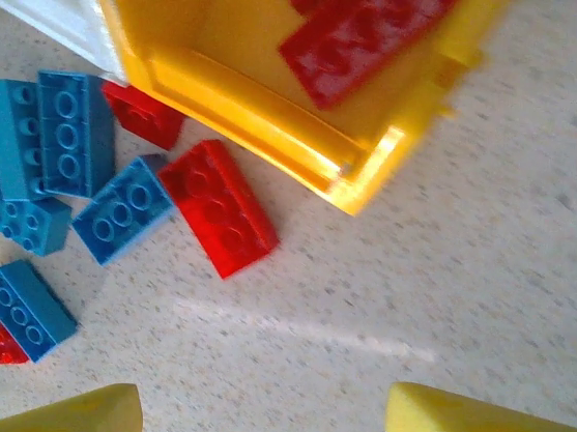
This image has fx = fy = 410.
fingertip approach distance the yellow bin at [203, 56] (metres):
0.129
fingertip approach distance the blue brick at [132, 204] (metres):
0.134
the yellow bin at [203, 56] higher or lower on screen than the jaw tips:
higher
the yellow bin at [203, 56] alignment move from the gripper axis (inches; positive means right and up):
[-1.0, 2.8]
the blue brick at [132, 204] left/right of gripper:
left
